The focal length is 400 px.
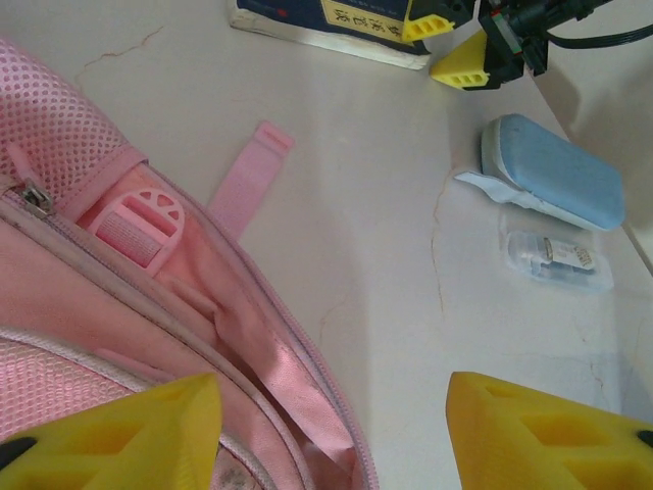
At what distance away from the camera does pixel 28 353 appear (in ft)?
0.403

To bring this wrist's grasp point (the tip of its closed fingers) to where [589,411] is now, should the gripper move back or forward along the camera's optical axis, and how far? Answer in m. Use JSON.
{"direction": "back", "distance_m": 0.024}

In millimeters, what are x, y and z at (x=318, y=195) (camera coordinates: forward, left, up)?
(284, 6, 35)

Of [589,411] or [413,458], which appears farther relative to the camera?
[413,458]

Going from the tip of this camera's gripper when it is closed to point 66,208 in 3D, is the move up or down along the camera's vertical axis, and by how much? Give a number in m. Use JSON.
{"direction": "up", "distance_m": 0.050}

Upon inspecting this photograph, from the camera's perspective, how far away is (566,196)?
1.210 feet

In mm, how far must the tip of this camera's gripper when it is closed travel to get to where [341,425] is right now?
76

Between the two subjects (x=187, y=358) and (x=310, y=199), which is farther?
(x=310, y=199)

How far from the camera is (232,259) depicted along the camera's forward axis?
0.183 m

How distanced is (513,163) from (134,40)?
0.307 m

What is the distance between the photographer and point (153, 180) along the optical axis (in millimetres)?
185

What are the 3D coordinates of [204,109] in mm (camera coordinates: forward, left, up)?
(262, 80, 88)

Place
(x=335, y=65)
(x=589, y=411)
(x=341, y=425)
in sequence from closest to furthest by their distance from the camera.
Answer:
1. (x=589, y=411)
2. (x=341, y=425)
3. (x=335, y=65)

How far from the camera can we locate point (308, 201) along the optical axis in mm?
278

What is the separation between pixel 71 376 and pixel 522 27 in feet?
1.140

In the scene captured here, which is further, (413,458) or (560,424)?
(413,458)

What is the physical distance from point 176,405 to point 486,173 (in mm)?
350

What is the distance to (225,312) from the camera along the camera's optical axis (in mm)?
178

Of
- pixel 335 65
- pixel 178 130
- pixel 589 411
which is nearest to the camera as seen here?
pixel 589 411

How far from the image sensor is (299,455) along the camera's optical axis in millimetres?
165

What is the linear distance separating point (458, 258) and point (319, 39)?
0.211 metres

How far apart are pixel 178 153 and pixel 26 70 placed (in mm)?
92

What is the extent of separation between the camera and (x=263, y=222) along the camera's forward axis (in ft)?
0.844

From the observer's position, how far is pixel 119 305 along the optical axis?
0.506 feet

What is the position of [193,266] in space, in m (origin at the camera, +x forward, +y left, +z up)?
(0.185, 0.062, -0.010)

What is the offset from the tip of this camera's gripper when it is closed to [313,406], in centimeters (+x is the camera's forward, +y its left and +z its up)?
(6.9, 0.7, -3.1)

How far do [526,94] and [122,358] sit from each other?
1.630 ft
